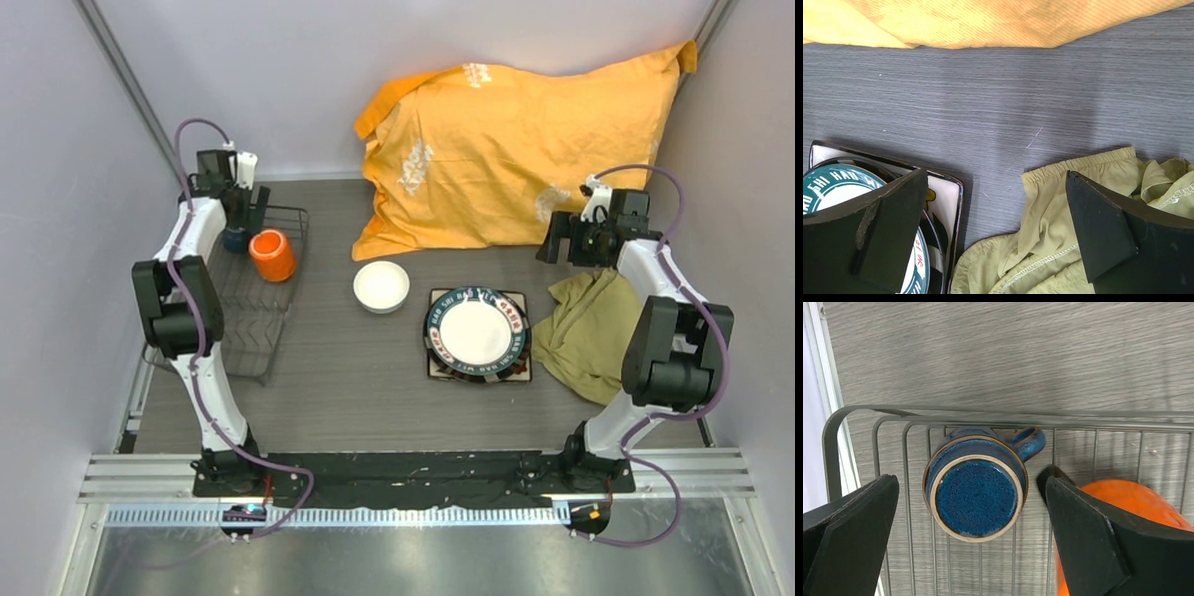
**Question:** Measure the gap from the fingertips to the small dark blue cup at (x=975, y=496). Use a full sentence.
**Answer:** The straight-line distance between the gripper tips and the small dark blue cup at (x=975, y=496) is 1.1 centimetres.

